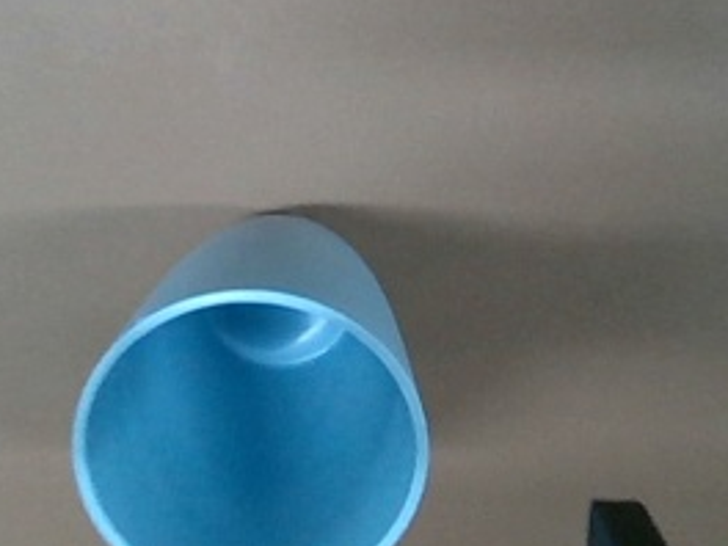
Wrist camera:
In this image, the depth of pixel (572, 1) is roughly 30.9 centimetres.
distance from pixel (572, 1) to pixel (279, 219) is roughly 10.9 centimetres
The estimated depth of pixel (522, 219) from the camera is 33.1 centimetres.
